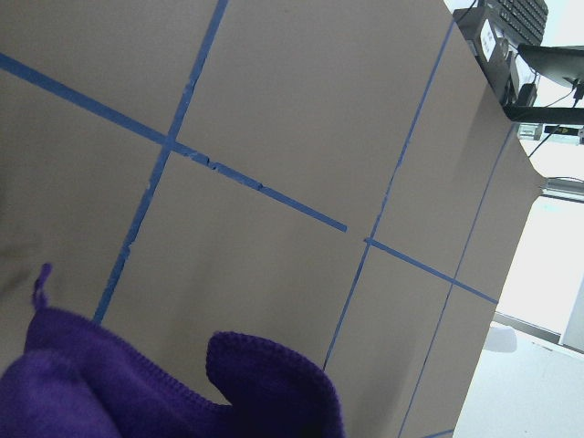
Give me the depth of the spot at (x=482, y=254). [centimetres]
Roughly 105.6 centimetres.
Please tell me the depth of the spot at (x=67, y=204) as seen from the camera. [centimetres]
Roughly 37.3 centimetres.
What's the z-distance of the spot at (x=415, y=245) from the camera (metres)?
Roughly 0.851 metres.
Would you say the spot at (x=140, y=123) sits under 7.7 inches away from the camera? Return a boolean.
False
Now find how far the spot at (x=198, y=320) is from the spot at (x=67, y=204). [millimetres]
Roughly 208 millimetres.
